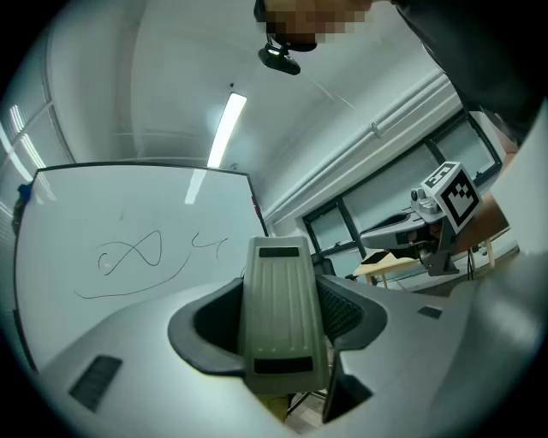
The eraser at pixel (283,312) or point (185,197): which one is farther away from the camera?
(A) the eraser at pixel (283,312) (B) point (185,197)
(B) point (185,197)

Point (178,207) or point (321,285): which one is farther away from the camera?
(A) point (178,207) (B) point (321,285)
(A) point (178,207)

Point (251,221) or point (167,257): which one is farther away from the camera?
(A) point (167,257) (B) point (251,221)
(B) point (251,221)

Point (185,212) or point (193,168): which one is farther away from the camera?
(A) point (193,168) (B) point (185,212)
(A) point (193,168)

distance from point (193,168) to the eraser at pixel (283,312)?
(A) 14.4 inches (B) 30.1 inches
(B) 30.1 inches

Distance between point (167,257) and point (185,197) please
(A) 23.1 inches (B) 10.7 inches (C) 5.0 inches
(B) 10.7 inches

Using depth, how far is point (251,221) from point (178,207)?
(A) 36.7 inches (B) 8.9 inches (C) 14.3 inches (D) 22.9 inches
(C) 14.3 inches

